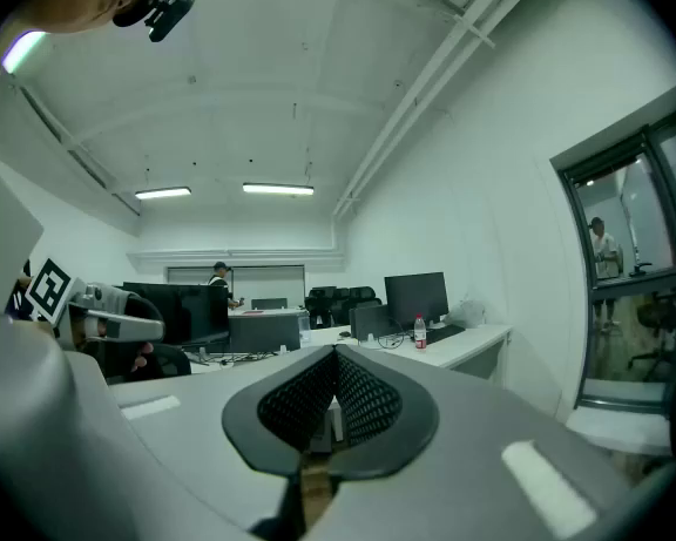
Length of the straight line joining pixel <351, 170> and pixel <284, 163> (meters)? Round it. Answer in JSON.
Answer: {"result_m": 1.3}
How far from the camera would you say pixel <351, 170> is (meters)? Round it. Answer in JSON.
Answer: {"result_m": 3.1}
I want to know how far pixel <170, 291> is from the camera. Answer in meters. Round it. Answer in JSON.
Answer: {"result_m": 0.8}
